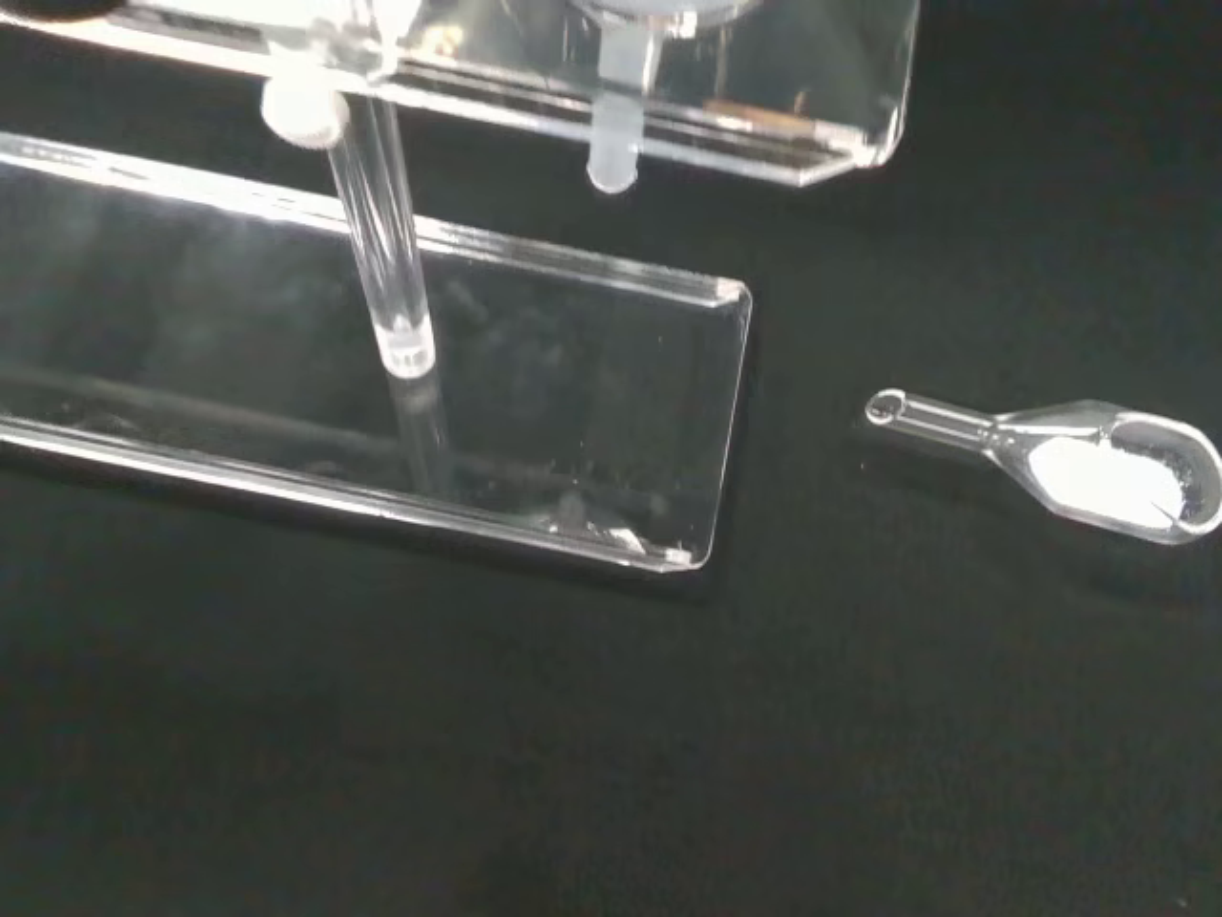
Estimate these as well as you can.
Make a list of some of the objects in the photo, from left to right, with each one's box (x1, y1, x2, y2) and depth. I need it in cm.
clear acrylic rack: [0, 0, 918, 573], 35.0 cm
clear glass test tube: [328, 97, 435, 380], 24.8 cm
clear glass flask: [865, 390, 1222, 544], 34.9 cm

